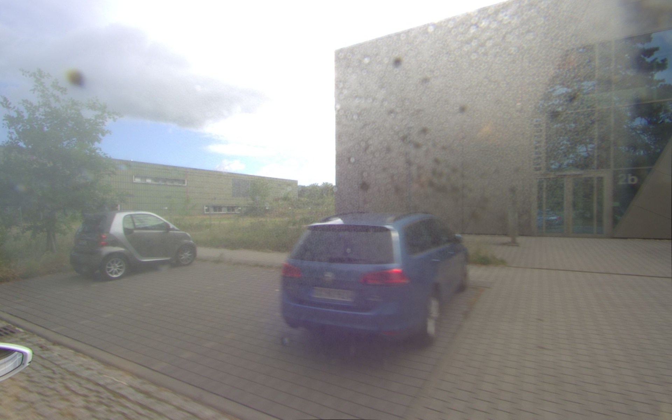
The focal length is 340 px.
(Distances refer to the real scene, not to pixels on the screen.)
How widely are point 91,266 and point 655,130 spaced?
41.6 meters

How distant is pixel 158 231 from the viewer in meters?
8.94

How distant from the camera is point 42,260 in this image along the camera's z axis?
8.87m

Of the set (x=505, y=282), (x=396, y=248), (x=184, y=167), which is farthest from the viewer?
(x=184, y=167)

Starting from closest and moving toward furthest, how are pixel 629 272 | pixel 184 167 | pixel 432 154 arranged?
pixel 629 272, pixel 432 154, pixel 184 167

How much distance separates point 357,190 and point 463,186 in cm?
559

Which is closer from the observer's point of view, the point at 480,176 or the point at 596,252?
the point at 596,252

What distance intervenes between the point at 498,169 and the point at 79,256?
15.3 m

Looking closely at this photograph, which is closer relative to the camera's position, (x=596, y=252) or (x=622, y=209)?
(x=596, y=252)

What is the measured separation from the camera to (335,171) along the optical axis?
19.6m

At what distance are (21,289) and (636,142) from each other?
47953 mm

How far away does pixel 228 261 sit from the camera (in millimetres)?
9872

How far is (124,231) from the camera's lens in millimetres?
8252

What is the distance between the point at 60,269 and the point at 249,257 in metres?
4.84

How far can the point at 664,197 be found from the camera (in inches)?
491

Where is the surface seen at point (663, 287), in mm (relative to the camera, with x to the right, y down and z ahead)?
(5893, 1230, 6201)

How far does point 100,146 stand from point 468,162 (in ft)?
47.3

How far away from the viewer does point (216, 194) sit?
78123 millimetres

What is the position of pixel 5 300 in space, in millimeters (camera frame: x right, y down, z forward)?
(-6096, 1489, 6321)

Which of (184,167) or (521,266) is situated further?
(184,167)

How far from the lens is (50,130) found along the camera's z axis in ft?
33.4

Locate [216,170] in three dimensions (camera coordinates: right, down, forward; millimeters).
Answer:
(-27333, -10067, 78161)

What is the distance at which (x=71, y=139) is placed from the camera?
10.6m
